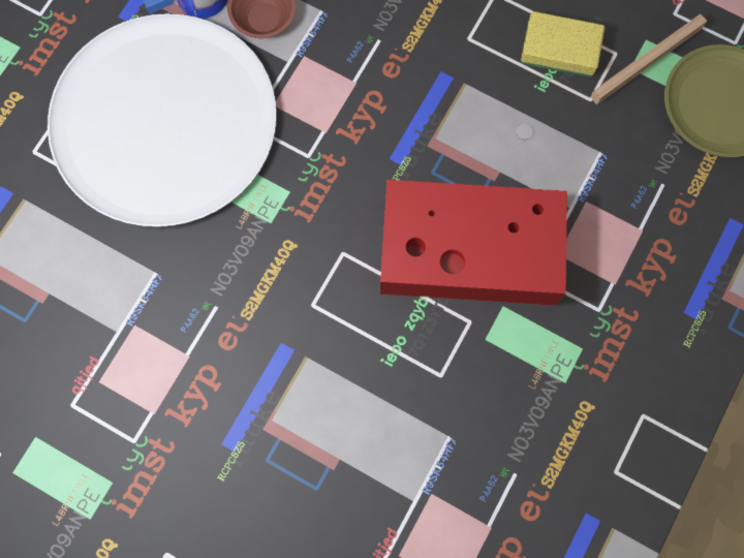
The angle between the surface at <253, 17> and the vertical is 88 degrees.
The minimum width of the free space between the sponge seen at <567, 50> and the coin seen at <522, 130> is 7.8 centimeters.
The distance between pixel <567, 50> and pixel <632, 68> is 8.3 centimeters.
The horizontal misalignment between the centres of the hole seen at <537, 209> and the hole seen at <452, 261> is 11.5 centimeters.
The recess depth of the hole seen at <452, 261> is 1.7 centimeters.
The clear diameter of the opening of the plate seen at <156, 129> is 27.0 centimeters.
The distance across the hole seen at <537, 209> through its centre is 1.3 centimeters.
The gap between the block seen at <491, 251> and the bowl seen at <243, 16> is 23.9 centimeters.
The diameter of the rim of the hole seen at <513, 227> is 1.3 centimeters.
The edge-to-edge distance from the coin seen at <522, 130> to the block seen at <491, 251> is 8.4 centimeters.
